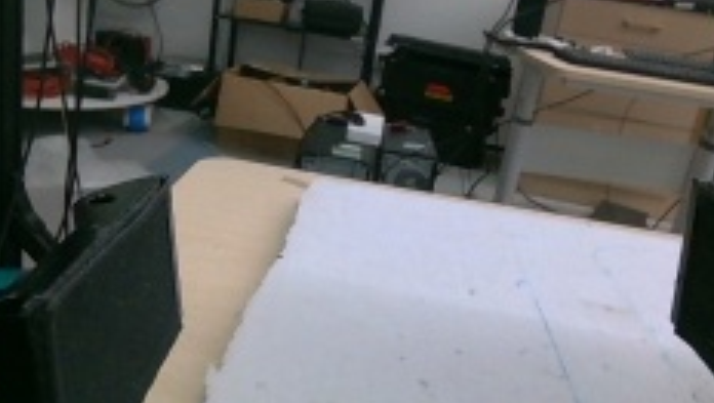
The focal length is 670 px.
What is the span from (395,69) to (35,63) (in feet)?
4.843

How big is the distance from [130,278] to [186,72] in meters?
3.241

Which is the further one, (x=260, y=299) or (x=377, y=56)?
(x=377, y=56)

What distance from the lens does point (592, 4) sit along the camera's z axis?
8.389ft

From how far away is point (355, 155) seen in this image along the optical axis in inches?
62.86

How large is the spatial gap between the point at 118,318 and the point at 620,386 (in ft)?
0.838

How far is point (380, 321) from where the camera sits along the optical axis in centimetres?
30.7

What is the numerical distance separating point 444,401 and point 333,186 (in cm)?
24.4

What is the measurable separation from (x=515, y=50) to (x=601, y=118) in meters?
1.136

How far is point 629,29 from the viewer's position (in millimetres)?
2556

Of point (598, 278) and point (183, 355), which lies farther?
point (598, 278)

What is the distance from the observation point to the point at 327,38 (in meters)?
3.322

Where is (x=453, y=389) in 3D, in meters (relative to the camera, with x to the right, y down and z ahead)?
(0.038, 0.074, 0.265)

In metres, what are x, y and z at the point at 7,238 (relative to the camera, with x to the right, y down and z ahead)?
(-0.586, 0.062, 1.124)

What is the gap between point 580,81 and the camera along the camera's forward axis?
1433 mm

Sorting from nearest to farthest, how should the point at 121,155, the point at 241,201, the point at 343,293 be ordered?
the point at 343,293, the point at 241,201, the point at 121,155

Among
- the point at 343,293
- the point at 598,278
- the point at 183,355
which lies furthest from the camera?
the point at 598,278

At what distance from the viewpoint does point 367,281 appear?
1.123 ft

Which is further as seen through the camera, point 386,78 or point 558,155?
point 386,78

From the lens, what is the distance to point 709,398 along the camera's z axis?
0.284 metres

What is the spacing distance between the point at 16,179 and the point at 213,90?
195.3cm

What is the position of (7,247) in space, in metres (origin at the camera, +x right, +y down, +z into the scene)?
(-0.586, 0.077, 1.126)

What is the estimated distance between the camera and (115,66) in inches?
108.65
